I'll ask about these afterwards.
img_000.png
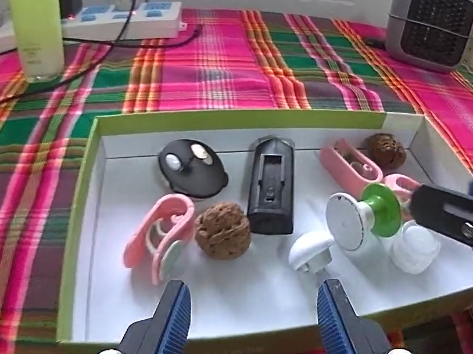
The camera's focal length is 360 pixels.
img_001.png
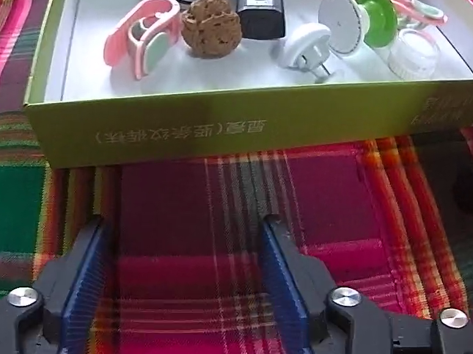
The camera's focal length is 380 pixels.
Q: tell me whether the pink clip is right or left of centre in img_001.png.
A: left
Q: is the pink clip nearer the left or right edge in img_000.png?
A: left
